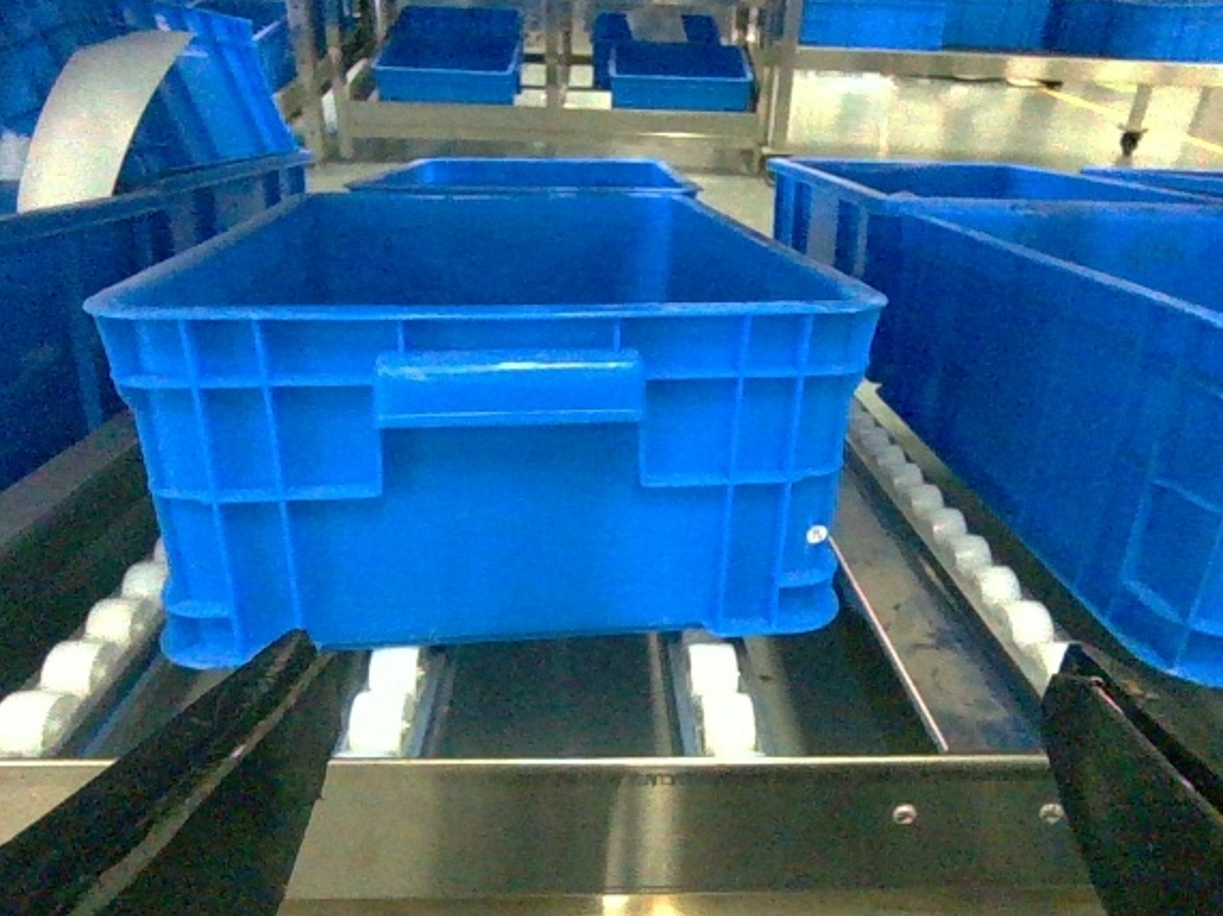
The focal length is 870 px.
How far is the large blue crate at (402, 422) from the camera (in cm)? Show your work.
True span ≈ 28.6 cm
Edges: (142, 438), (850, 395)
Span in pixels = sqrt((850 - 142)^2 + (438 - 395)^2) = 709 px
Distance = focal length * true span / span in pixels = 870 * 28.6 / 709 = 35.1 cm
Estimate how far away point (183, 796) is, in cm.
7.4
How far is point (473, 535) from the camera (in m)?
0.365
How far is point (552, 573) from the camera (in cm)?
37.9
